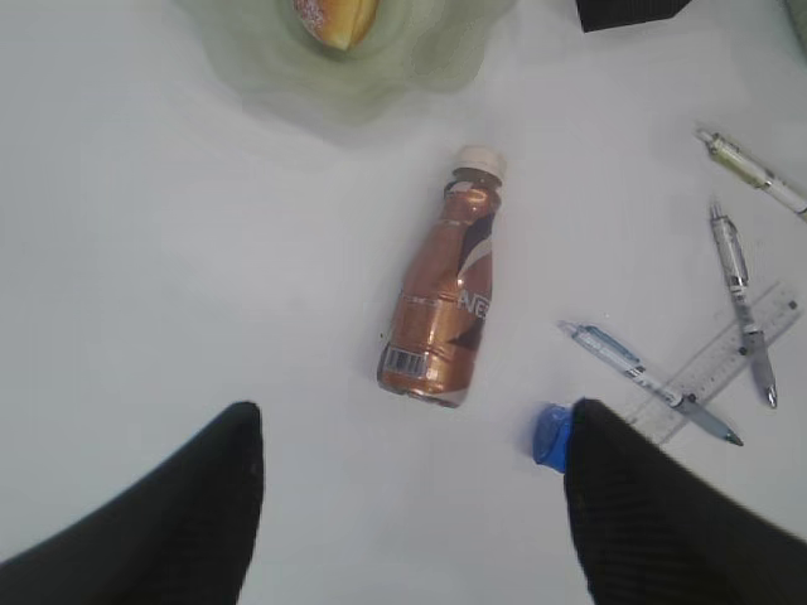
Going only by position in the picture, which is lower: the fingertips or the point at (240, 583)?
the point at (240, 583)
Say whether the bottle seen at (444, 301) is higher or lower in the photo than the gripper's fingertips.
higher
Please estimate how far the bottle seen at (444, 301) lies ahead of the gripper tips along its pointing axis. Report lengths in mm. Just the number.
233
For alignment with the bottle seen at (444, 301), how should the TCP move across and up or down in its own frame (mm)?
19 to the right and 68 down
